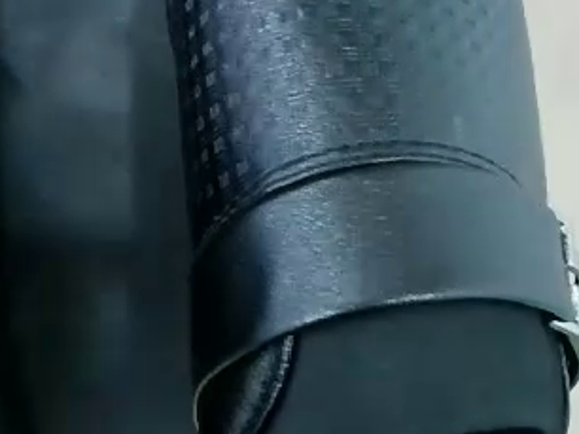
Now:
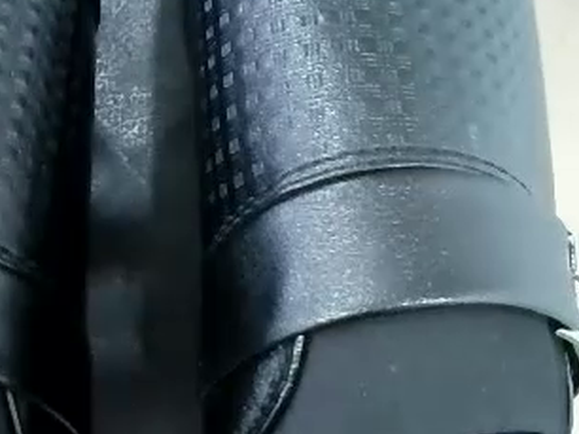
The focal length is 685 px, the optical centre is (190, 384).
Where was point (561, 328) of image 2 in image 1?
on the gripper
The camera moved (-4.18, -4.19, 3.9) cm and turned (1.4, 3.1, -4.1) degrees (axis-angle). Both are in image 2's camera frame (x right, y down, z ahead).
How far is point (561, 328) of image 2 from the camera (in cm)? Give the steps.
In image 1: it moves with the camera, so can't triangulate
Estimated depth ≈ 10.0 cm
